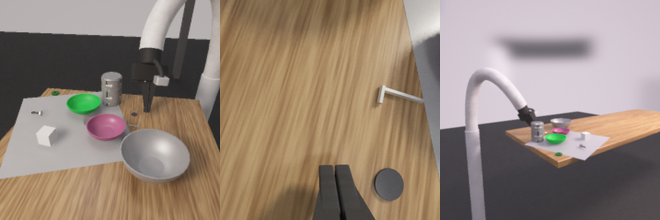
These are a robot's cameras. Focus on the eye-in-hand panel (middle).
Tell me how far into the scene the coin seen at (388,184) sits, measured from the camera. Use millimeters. 127
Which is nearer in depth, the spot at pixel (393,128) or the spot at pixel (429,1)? spot at pixel (393,128)
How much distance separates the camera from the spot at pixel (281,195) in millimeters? 113
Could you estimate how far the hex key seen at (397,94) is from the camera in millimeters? 139
